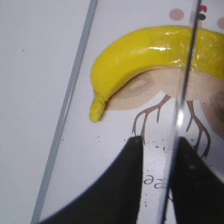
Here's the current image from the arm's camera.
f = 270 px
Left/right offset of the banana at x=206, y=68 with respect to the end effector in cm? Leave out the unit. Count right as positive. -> 3.8
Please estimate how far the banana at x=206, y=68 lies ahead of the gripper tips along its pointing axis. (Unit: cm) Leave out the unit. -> 9.5
